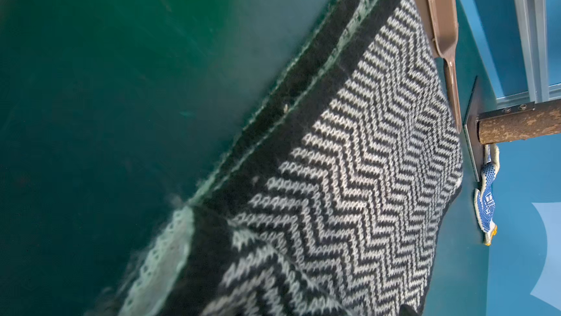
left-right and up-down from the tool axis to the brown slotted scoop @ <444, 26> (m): right by 0.156, up by 0.121
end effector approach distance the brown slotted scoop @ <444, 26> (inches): 9.2
